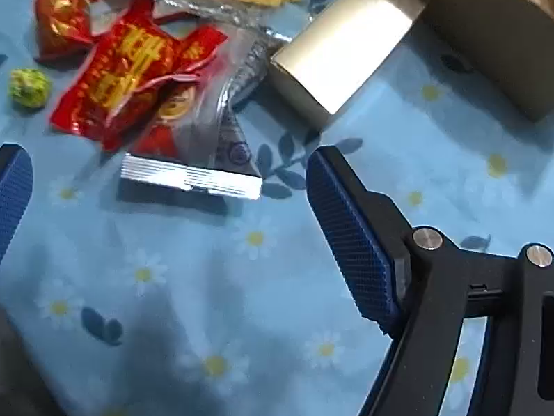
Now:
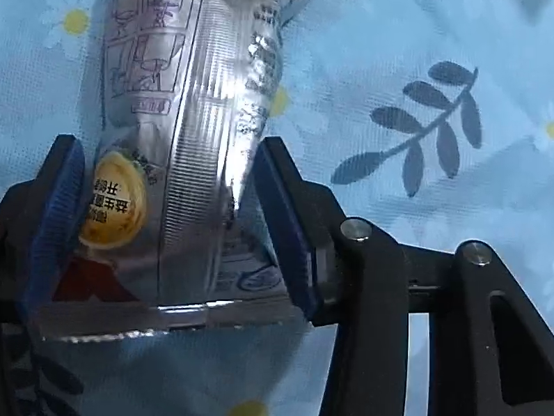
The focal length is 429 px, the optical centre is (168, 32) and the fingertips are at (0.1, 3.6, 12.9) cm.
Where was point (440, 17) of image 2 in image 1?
[467, 210]
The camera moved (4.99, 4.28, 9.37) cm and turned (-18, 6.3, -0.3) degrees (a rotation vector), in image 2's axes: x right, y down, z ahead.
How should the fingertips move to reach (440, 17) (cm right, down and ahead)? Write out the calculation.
Match in image 1: (467, 210)
Lens distortion: too large to triangulate
Estimated depth ~ 13.1 cm
Right of the camera ~ 9.7 cm
Down from the camera ~ -0.6 cm
From the fingertips = (right, down, depth) - fingertips = (9.7, -0.6, 13.1) - (0.1, 3.6, 12.9) = (9.6, -4.2, 0.2) cm
If I closed now, would that point be between the fingertips? no
